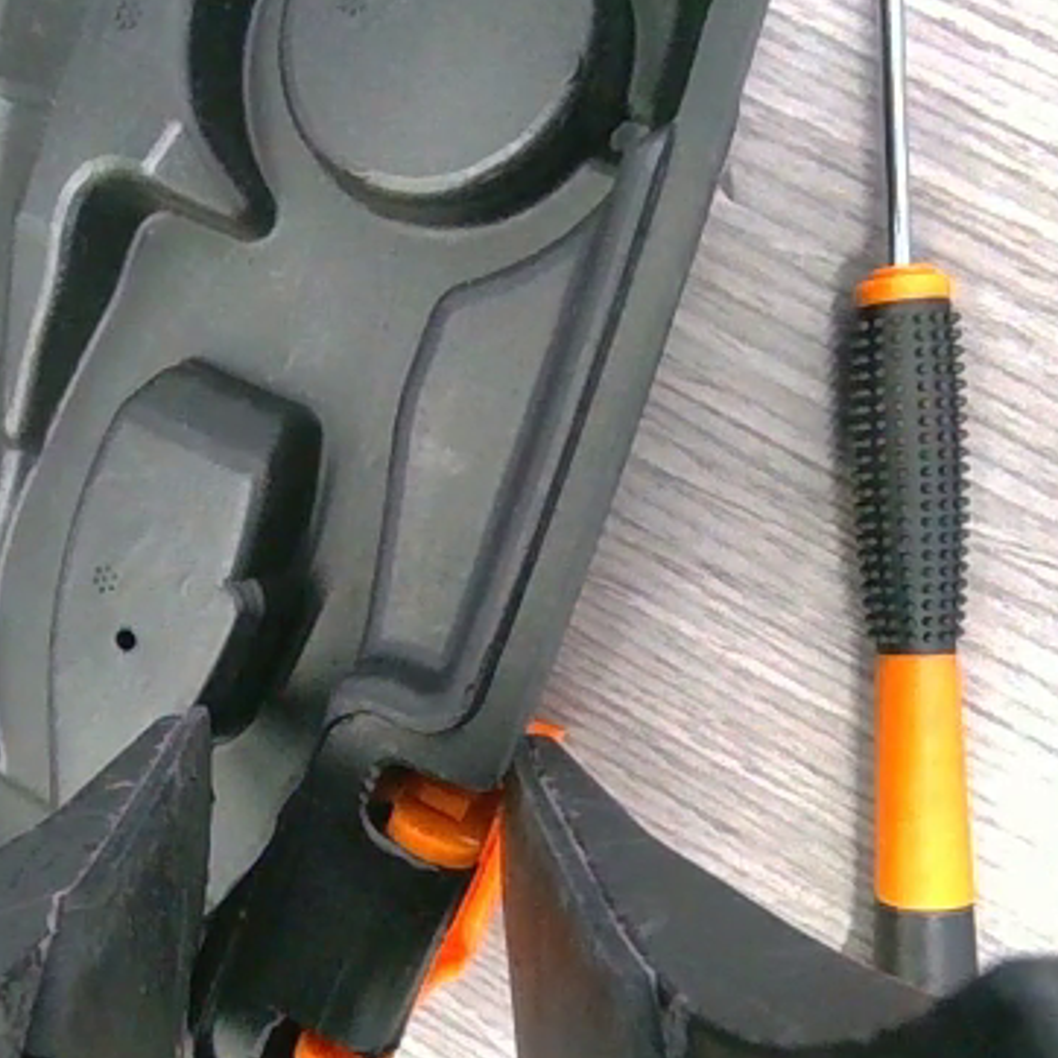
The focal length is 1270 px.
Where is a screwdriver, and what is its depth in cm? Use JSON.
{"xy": [901, 372], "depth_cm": 14.9}
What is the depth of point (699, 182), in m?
0.123
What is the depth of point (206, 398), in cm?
14.8
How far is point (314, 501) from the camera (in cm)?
14.8
